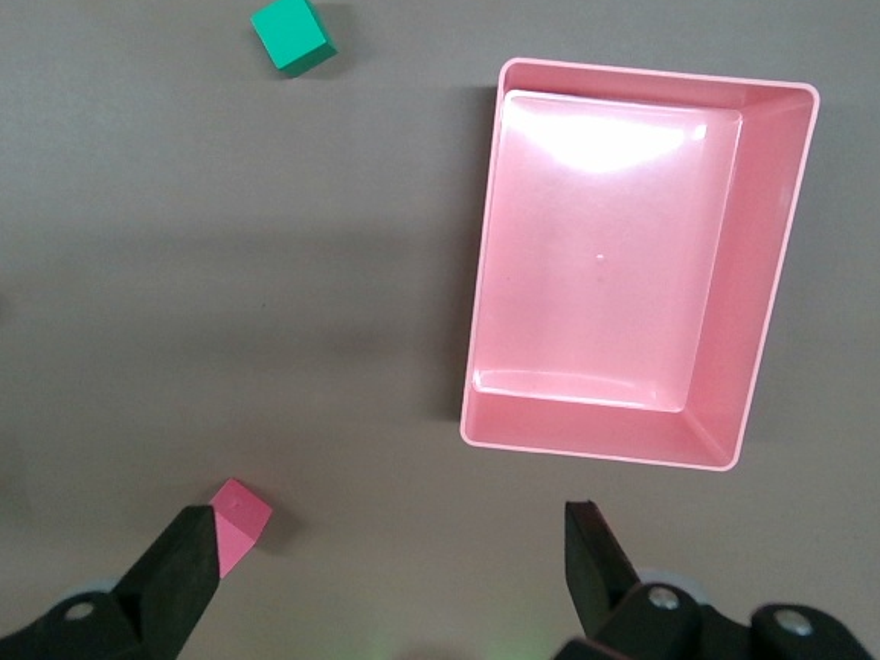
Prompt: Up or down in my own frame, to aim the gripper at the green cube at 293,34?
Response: up

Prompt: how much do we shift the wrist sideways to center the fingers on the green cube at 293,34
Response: left by 10.1 cm

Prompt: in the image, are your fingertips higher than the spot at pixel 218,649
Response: yes

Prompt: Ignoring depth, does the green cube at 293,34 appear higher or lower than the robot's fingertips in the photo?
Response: higher

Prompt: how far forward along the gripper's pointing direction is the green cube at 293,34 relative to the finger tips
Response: roughly 36.3 cm

